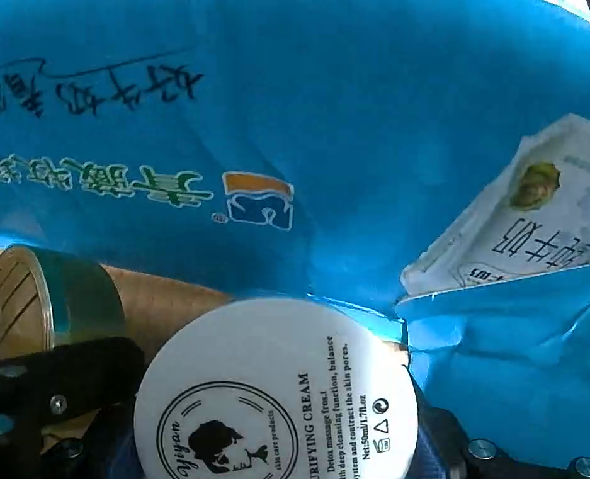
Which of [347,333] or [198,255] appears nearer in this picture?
[347,333]

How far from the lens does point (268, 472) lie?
0.217 feet

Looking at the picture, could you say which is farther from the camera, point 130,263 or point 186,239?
point 130,263

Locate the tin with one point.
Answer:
(51,303)

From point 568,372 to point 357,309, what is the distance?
0.225 ft

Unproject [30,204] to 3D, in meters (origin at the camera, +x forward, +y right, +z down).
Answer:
(0.099, -0.081, -0.012)

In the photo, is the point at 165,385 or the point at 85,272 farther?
the point at 85,272

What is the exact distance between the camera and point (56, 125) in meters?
0.061

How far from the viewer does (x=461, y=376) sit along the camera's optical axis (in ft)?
0.347

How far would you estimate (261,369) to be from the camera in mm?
70

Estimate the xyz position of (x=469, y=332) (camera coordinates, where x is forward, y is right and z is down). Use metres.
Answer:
(0.104, 0.051, 0.026)

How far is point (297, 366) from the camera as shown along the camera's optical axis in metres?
0.069

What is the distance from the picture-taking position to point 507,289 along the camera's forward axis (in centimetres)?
8.4

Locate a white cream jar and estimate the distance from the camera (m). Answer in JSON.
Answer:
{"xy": [277, 432], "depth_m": 0.067}

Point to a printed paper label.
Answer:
[548, 208]

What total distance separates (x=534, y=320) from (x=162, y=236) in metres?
0.101

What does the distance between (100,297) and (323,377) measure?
0.232 ft

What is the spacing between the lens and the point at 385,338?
0.122 m

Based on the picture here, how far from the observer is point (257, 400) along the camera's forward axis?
0.225ft

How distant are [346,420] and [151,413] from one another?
4.0 cm
